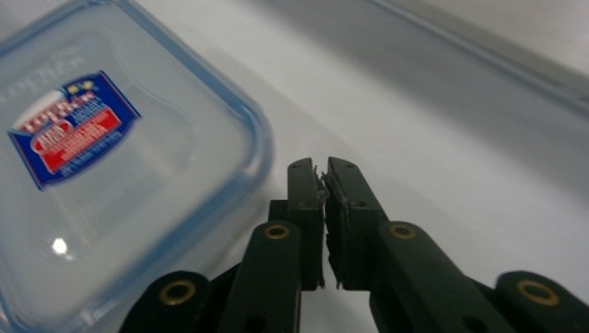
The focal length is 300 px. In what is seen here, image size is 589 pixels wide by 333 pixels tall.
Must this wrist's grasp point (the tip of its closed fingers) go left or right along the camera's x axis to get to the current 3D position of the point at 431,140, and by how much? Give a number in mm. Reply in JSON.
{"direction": "right", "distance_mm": 56}

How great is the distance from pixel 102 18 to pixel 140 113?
0.058m

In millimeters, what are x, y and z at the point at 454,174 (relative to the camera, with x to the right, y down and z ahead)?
(72, 4, 134)

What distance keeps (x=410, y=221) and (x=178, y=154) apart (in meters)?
0.095

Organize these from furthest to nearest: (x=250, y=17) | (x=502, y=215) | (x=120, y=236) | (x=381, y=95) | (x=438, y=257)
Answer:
(x=250, y=17)
(x=381, y=95)
(x=502, y=215)
(x=120, y=236)
(x=438, y=257)

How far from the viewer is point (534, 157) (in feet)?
0.437

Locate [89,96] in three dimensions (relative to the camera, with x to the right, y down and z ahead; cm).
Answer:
(-7.0, -2.4, 10.3)

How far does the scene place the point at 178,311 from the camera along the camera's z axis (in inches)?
2.01

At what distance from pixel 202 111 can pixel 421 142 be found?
10.1 cm

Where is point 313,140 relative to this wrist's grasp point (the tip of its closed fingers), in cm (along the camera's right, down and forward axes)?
(0.1, -1.9, 3.6)

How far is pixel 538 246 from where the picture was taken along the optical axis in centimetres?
11.8

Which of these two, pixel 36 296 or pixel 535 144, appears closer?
pixel 36 296

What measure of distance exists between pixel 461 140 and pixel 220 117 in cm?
11.1

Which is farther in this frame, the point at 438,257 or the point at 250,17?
the point at 250,17

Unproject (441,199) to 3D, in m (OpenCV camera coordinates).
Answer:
(0.063, 0.014, 0.130)

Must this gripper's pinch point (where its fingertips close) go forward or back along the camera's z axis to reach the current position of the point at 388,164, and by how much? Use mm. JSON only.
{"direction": "forward", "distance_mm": 27}

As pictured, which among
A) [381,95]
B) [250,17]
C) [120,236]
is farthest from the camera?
[250,17]

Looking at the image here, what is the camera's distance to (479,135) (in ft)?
0.461

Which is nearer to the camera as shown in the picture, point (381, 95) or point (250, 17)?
point (381, 95)

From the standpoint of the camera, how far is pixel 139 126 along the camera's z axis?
0.314ft

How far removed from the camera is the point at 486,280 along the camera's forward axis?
0.115 m

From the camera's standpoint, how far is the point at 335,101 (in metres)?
0.156

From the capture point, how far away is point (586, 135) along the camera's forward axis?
5.31 inches

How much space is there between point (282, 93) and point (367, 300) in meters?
0.107

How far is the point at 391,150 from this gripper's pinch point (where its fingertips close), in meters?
0.049

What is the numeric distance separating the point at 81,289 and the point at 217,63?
0.445ft

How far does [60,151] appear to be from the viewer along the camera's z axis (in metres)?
0.095
